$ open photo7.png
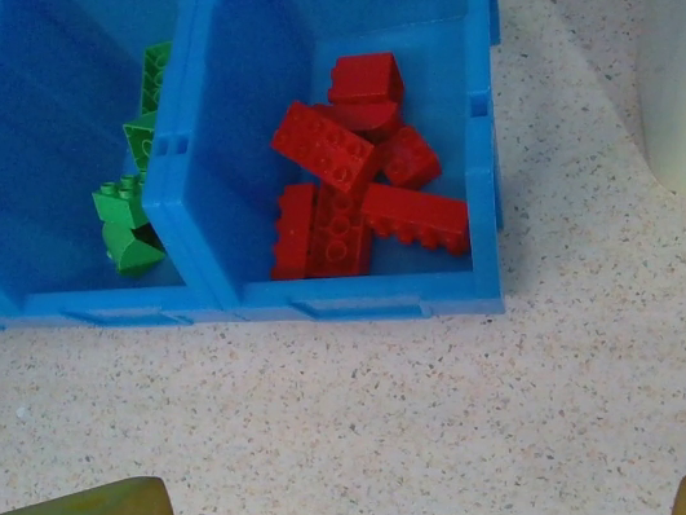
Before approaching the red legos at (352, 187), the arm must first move 37 mm to the left and 8 mm up.
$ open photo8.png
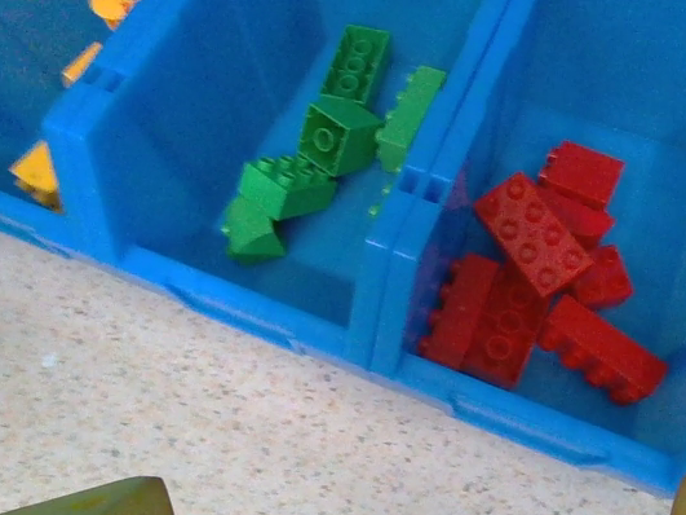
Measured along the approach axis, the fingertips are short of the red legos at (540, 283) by 169 mm.
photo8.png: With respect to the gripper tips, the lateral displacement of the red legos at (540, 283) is 63 mm to the right.
